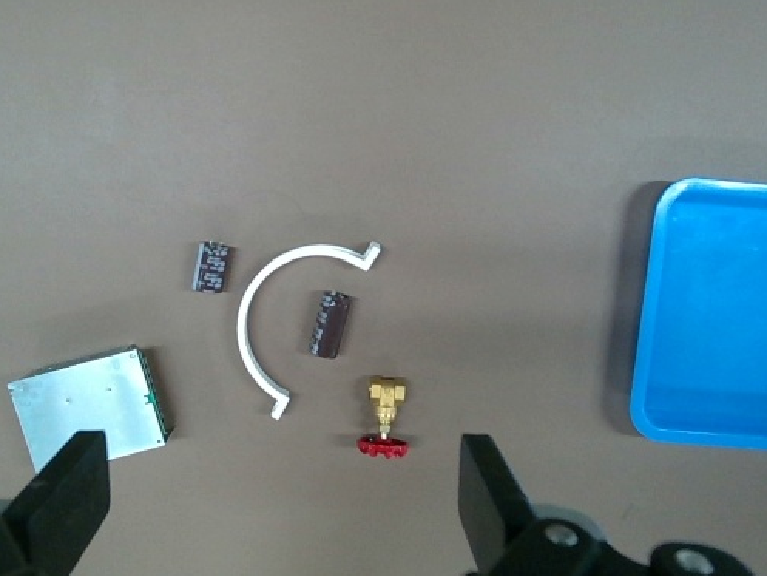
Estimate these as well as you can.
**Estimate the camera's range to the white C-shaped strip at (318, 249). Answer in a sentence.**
From the lens, the white C-shaped strip at (318, 249) is about 577 millimeters away.

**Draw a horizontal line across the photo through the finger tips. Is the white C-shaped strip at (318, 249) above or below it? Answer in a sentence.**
The white C-shaped strip at (318, 249) appears above the finger tips in the photo.

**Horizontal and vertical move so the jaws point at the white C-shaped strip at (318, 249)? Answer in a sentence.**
Pointing the fingers straight at the white C-shaped strip at (318, 249) calls for a shift of 7 millimeters to the right and 17 millimeters up.

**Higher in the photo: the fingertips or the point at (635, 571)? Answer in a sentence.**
In the photo, the fingertips appear higher than the point at (635, 571).

